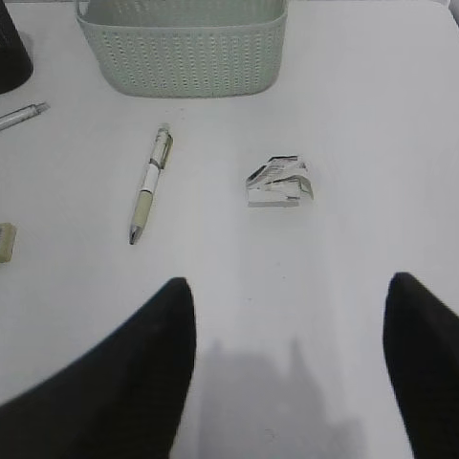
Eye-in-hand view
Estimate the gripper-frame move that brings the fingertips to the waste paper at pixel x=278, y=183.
left 7 millimeters; down 79 millimeters; forward 298 millimeters

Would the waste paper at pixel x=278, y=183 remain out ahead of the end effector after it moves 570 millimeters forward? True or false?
false

